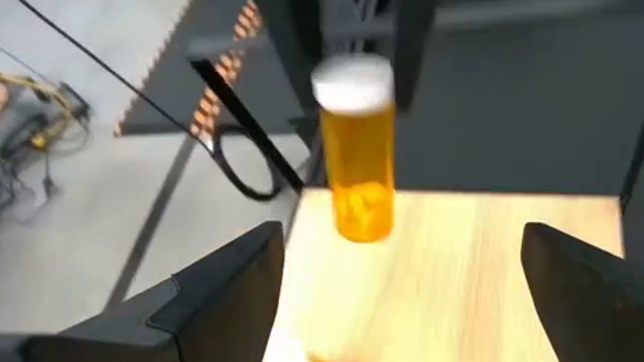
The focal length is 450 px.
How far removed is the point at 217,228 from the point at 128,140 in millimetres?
791

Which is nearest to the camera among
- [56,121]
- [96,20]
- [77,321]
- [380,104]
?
[380,104]

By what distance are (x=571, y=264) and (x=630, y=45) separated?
1.106 feet

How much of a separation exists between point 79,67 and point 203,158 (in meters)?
1.36

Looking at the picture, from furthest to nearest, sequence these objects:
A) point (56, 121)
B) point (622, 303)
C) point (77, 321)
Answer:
point (56, 121), point (77, 321), point (622, 303)

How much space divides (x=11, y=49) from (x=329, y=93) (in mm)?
3701

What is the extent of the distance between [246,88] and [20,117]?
57.56 inches

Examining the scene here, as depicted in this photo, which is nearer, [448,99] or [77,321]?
[448,99]

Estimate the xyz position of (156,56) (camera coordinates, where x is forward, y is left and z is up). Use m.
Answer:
(2.349, 0.838, 0.637)

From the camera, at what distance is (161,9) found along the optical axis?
2623 millimetres

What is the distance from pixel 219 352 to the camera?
0.07 m

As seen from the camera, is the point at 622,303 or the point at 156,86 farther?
the point at 156,86

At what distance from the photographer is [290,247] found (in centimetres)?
29.9

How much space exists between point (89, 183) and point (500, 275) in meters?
2.10

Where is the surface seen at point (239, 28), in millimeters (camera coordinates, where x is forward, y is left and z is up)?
(2171, 390, 730)

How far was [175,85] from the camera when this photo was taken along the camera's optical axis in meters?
2.14

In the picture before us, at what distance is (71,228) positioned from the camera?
6.253ft

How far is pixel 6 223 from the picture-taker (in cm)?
211.1

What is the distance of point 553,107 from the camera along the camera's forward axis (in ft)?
1.07

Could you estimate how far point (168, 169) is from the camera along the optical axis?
1.86 meters

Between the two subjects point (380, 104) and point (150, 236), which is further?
point (150, 236)

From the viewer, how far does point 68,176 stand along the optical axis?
2.11m

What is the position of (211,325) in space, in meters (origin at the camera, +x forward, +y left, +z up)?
(0.071, 0.017, -0.022)
